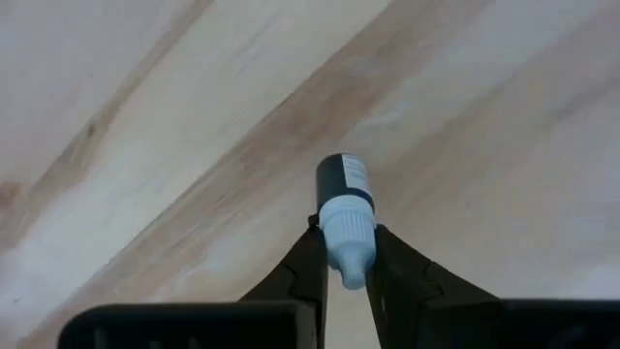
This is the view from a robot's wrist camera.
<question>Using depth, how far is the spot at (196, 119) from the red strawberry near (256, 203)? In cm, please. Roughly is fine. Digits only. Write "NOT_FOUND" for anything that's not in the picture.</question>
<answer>NOT_FOUND</answer>
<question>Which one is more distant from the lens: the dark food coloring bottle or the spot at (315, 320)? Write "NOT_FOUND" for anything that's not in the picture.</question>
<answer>dark food coloring bottle</answer>
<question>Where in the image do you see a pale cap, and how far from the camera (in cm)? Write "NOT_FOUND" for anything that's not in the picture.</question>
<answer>(348, 225), 8 cm</answer>
